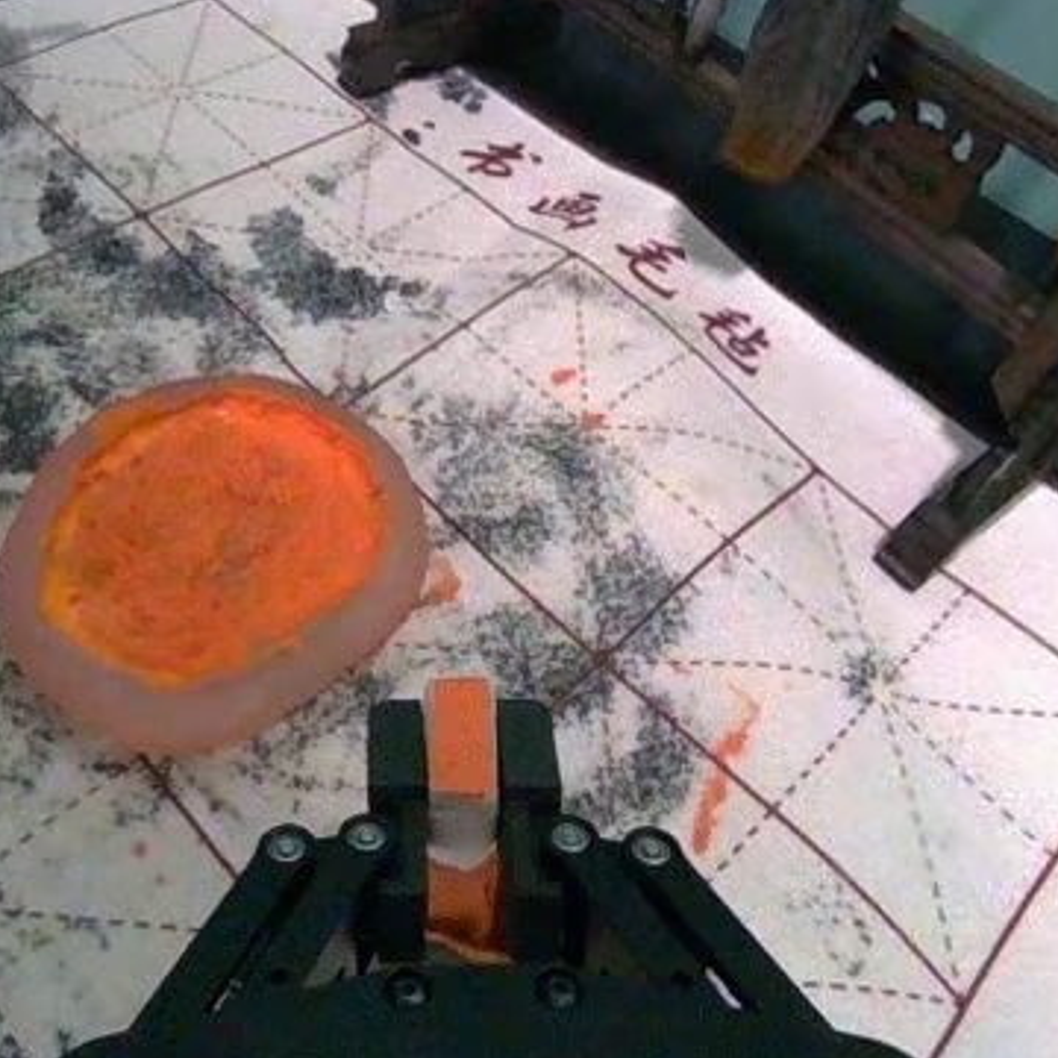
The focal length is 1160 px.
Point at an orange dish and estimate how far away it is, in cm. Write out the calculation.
Position in the image: (218, 548)
Endpoints: (44, 689), (365, 427)
Size in the image = √((365 − 44)² + (689 − 427)²) = 414 px
Actual size ≈ 10.0 cm
Distance from the camera = focal length × actual size / size in the image = 1160 × 10.0 / 414 = 28.0 cm
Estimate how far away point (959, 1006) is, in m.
0.238
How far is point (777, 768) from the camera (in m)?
0.266
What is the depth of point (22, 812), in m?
0.247
